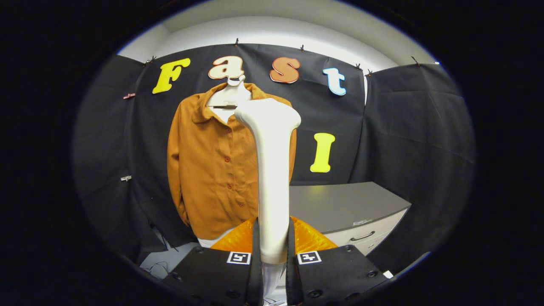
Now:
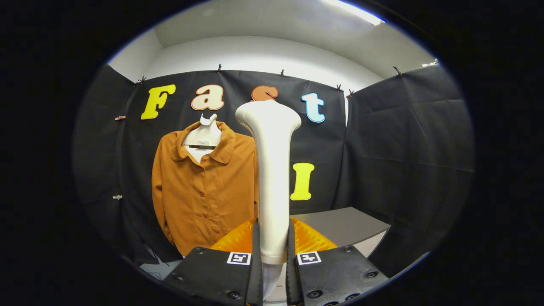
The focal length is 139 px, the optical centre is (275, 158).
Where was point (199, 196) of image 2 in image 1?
[223, 161]
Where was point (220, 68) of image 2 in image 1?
[237, 41]
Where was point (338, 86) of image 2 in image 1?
[357, 65]
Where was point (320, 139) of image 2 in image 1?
[341, 111]
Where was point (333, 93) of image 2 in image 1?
[353, 71]
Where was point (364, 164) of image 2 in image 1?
[383, 141]
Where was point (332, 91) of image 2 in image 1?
[351, 68]
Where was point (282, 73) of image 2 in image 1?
[302, 48]
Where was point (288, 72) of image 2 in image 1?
[308, 48]
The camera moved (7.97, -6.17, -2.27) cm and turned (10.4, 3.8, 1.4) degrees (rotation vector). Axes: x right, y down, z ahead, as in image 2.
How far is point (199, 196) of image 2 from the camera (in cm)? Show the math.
In image 1: (223, 161)
Lens distortion: too large to triangulate
Estimated depth ≈ 41.8 cm
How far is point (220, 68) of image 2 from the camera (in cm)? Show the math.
In image 1: (237, 41)
Lens distortion: too large to triangulate
Estimated depth ≈ 81.8 cm
